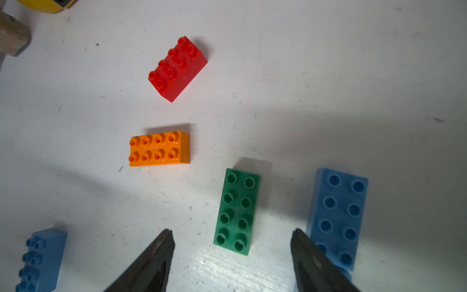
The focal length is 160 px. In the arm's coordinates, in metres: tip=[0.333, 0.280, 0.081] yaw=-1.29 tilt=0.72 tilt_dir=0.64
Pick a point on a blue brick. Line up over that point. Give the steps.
Blue brick: at (338, 217)
Going straight down, the gripper lands at: (249, 219)
Offset right in the image: about 0.068 m
Offset up in the image: about 0.006 m
Image right, in the arm's axes = (cos(yaw), sin(yaw)) = (cos(-1.29), sin(-1.29)) = (0.277, -0.961)
Image up, in the arm's axes = (-sin(yaw), cos(yaw)) = (0.961, 0.277)
Move = offset right * image right + offset up * image up = 0.068 * (0.277, -0.961) + 0.006 * (0.961, 0.277) = (0.025, -0.064) m
Target = tip + move = (0.333, 0.280) + (0.025, -0.064) = (0.358, 0.216) m
Distance to move = sqrt(0.025^2 + (-0.064)^2) = 0.069 m
Already lined up (within 0.02 m)? 0.069 >= 0.02, so no
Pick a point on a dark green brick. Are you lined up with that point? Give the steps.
Dark green brick: at (237, 211)
Going straight down, the gripper lands at: (249, 219)
Offset right in the image: about -0.010 m
Offset up in the image: about 0.006 m
Image right, in the arm's axes = (cos(yaw), sin(yaw)) = (cos(-1.29), sin(-1.29)) = (0.277, -0.961)
Image up, in the arm's axes = (-sin(yaw), cos(yaw)) = (0.961, 0.277)
Move = offset right * image right + offset up * image up = -0.010 * (0.277, -0.961) + 0.006 * (0.961, 0.277) = (0.003, 0.011) m
Target = tip + move = (0.333, 0.280) + (0.003, 0.011) = (0.336, 0.291) m
Distance to move = sqrt(0.003^2 + 0.011^2) = 0.011 m
Lined up (within 0.02 m)? 0.011 < 0.02, so yes
